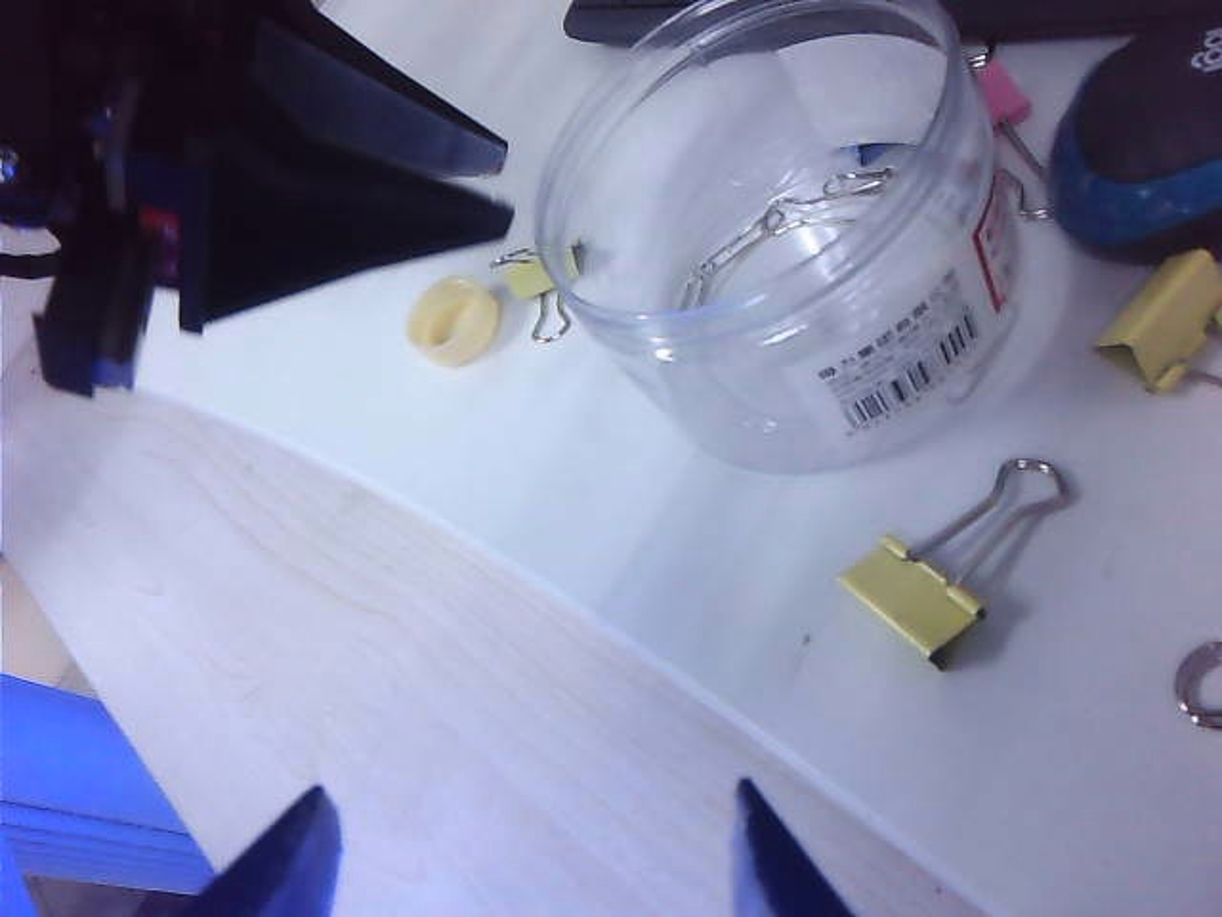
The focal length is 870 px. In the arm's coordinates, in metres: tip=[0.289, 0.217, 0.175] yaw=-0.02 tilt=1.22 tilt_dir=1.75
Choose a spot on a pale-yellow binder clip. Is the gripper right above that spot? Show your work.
Pale-yellow binder clip: at (927, 602)
Going straight down, the gripper lands: below the image
Error right in the image ≈ 0.031 m
Error up in the image ≈ 0.055 m
Image right, in the arm's axes = (cos(yaw), sin(yaw)) = (cos(-0.02), sin(-0.02)) = (1.000, -0.020)
Image up, in the arm's axes = (-sin(yaw), cos(yaw)) = (0.020, 1.000)
Move = error right * image right + error up * image up = 0.031 * (1.000, -0.020) + 0.055 * (0.020, 1.000) = (0.032, 0.054) m
New position = tip + move = (0.289, 0.217) + (0.032, 0.054) = (0.321, 0.271) m
Length of the move = sqrt(0.032^2 + 0.054^2) = 0.063 m
Lined up (within 0.02 m)? 0.063 >= 0.02, so no
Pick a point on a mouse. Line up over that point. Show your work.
Mouse: at (1135, 170)
Going straight down, the gripper lands: below the image
Error right in the image ≈ 0.091 m
Error up in the image ≈ 0.124 m
Image right, in the arm's axes = (cos(yaw), sin(yaw)) = (cos(-0.02), sin(-0.02)) = (1.000, -0.020)
Image up, in the arm's axes = (-sin(yaw), cos(yaw)) = (0.020, 1.000)
Move = error right * image right + error up * image up = 0.091 * (1.000, -0.020) + 0.124 * (0.020, 1.000) = (0.093, 0.122) m
New position = tip + move = (0.289, 0.217) + (0.093, 0.122) = (0.382, 0.339) m
Length of the move = sqrt(0.093^2 + 0.122^2) = 0.153 m
Lined up before moving (within 0.02 m)? 0.153 >= 0.02, so no
